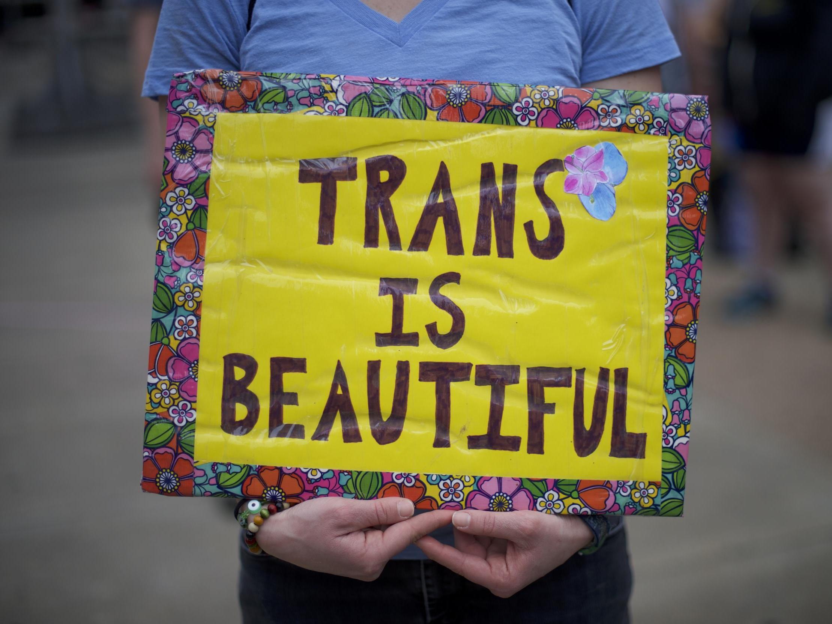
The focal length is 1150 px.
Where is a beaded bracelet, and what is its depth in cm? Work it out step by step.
Position in the image: (256, 521)
Edge pixels: (245, 546), (262, 503)
Size in the image = √((262 − 245)² + (546 − 503)²) = 46 px
Actual size ≈ 3.8 cm
Distance from the camera = focal length × actual size / size in the image = 1150 × 3.8 / 46 = 95.0 cm
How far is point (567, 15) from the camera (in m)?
0.993
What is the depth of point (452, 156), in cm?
95.6
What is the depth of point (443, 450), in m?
0.949
